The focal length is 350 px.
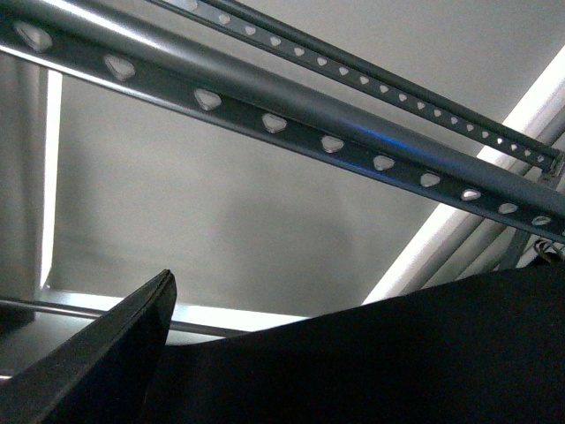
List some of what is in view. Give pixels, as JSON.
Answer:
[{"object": "shirt", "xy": [398, 353]}]

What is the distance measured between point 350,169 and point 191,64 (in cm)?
15.6

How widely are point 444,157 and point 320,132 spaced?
11.6 cm

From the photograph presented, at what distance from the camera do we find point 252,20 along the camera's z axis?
678 mm

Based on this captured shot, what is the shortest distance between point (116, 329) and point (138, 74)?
9.13 inches

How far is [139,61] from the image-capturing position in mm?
250

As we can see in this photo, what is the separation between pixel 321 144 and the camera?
29.8cm

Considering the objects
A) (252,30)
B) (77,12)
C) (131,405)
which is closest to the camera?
(131,405)

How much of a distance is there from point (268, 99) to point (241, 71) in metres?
0.028

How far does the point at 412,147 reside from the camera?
30.1 cm

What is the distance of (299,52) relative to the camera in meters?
0.720

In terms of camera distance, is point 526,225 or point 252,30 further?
point 252,30

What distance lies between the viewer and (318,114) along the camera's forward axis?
277 millimetres

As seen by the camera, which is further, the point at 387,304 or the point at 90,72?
the point at 90,72

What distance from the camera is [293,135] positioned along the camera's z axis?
29.1 centimetres

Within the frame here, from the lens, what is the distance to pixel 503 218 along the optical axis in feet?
1.221

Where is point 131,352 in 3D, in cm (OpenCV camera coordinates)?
(-3.3, 3.0, 7.7)

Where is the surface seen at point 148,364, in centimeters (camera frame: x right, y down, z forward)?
(-3.3, 3.6, 8.6)
